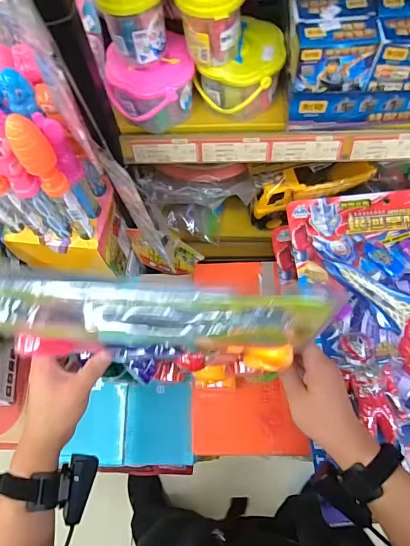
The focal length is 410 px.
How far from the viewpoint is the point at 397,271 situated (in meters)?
0.658

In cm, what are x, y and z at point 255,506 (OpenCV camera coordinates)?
(14.6, 67.3, 115.8)

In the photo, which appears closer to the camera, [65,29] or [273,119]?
[65,29]

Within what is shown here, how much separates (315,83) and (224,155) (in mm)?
144

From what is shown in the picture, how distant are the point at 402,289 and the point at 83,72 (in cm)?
55.2

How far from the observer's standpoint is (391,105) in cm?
48.7

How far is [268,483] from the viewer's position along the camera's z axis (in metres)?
1.146

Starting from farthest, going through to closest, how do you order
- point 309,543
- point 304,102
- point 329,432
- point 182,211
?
1. point 182,211
2. point 304,102
3. point 329,432
4. point 309,543

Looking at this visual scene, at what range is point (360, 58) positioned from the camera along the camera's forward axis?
43.5cm

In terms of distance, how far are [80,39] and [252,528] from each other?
0.617 metres

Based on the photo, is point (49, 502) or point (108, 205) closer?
point (49, 502)

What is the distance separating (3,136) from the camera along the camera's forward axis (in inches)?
17.24

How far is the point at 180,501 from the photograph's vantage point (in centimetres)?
130.4

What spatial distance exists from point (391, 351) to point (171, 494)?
1.025m

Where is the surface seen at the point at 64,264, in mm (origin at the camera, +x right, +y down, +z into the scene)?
(-256, -14, 739)

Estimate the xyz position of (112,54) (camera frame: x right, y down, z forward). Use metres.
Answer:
(-0.109, -0.259, 0.490)

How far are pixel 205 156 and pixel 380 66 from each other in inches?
8.96

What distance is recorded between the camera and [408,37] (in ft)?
1.373

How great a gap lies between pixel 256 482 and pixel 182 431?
0.655m

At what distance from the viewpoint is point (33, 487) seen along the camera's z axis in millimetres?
406

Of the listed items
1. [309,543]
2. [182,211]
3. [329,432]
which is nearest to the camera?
[309,543]

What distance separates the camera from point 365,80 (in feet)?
1.506

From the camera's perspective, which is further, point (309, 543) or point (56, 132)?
point (56, 132)
